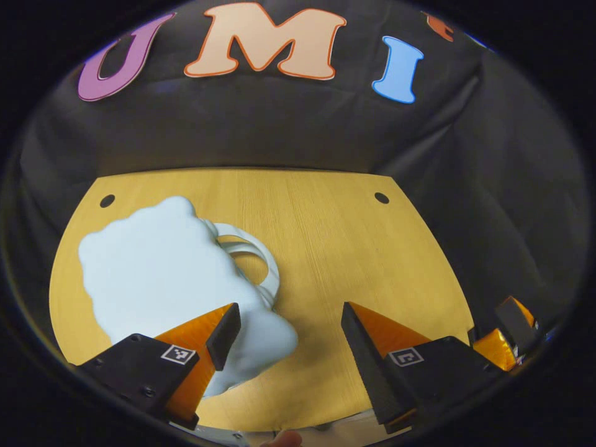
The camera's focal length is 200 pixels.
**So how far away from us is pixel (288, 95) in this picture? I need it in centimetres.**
The camera is 39.8 centimetres from pixel (288, 95).

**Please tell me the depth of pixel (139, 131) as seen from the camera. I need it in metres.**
About 0.356 metres from the camera.

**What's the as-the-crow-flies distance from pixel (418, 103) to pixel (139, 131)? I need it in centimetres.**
roughly 84.2 centimetres

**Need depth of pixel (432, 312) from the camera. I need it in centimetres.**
About 35.6 centimetres.

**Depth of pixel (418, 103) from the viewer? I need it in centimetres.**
The camera is 44.5 centimetres from pixel (418, 103).

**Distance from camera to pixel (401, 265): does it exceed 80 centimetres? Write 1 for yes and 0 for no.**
0

